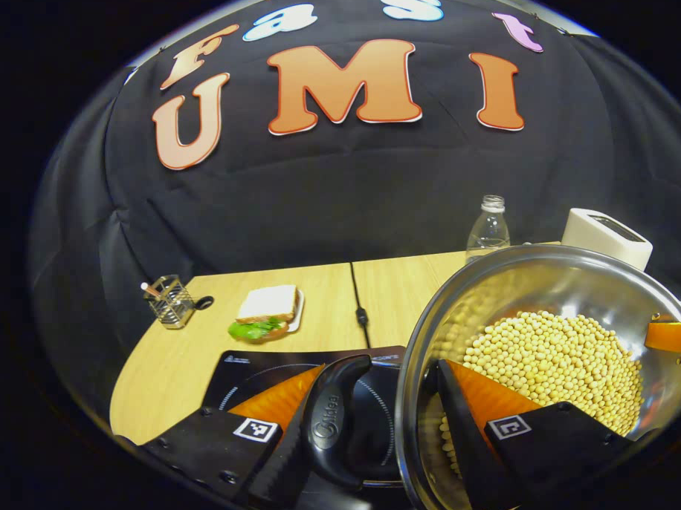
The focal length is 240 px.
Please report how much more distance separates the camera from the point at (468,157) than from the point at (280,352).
Roughly 21.9 centimetres.

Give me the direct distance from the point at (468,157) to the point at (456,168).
Roughly 5.0 centimetres.

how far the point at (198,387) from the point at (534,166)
Roughly 101.6 centimetres.

